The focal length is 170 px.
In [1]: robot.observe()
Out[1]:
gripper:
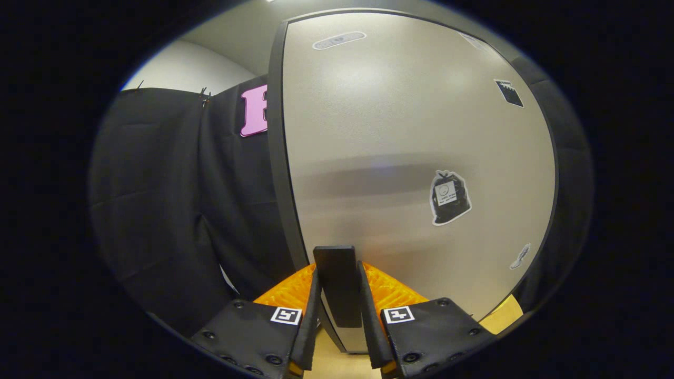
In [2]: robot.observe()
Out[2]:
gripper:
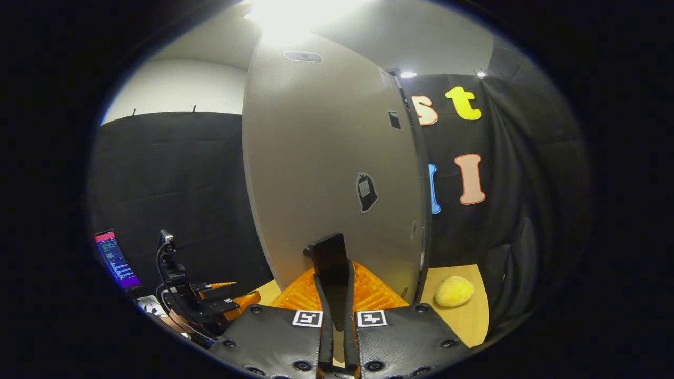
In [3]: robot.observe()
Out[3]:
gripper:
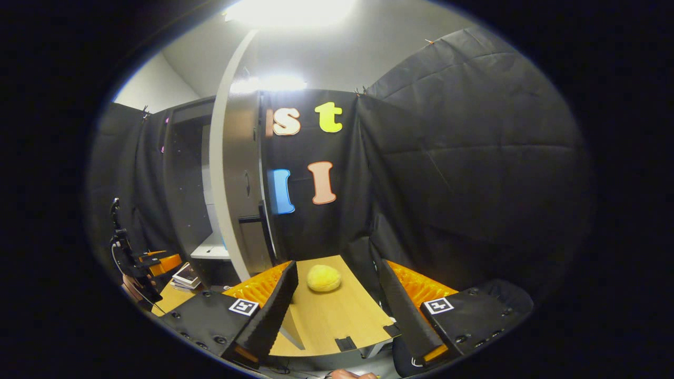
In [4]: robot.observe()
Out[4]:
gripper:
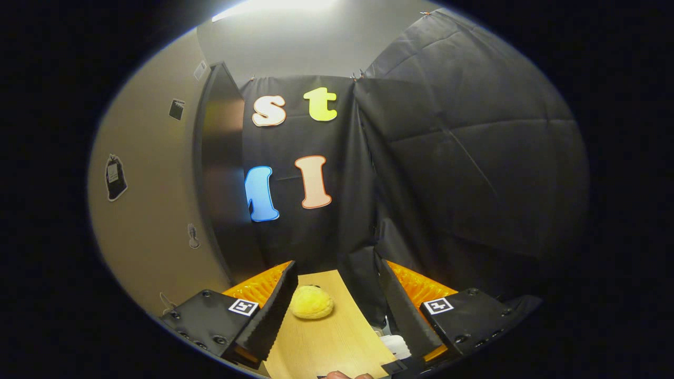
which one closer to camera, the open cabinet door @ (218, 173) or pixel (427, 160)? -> open cabinet door @ (218, 173)
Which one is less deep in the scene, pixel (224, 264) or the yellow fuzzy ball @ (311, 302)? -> pixel (224, 264)
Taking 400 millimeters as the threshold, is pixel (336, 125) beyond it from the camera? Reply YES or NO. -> YES.
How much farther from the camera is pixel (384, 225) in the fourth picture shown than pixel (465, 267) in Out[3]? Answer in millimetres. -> 322
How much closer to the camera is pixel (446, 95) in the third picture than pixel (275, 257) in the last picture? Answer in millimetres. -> 373
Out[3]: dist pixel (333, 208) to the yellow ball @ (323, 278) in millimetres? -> 547
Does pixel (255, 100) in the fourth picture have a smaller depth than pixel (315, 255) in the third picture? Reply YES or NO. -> YES.
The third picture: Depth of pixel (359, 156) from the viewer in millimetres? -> 1082
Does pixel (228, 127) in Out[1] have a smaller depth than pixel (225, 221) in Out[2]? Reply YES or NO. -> YES.
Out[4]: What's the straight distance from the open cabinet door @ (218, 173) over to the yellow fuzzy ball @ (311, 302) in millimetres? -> 541
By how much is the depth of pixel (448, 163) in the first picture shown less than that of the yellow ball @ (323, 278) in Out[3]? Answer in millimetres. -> 541
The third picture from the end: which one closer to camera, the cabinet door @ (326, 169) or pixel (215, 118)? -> cabinet door @ (326, 169)
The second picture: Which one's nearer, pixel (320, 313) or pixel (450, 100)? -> pixel (320, 313)
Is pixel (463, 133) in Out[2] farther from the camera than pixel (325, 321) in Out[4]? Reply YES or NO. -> YES.
